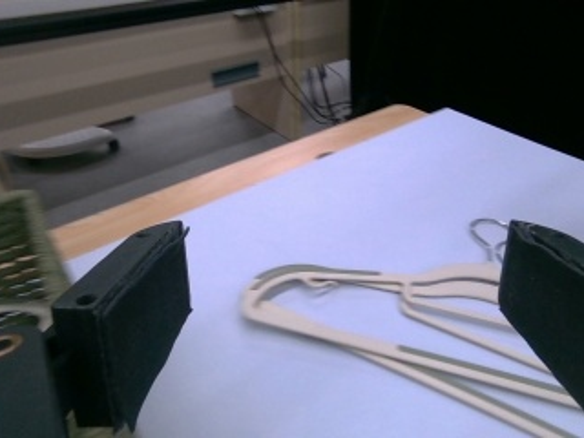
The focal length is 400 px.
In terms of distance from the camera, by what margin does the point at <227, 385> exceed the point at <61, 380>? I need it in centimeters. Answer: 23.5
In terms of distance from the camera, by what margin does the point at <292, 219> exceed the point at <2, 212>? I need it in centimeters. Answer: 15.9
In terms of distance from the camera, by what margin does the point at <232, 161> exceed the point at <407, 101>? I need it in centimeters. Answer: 26.4
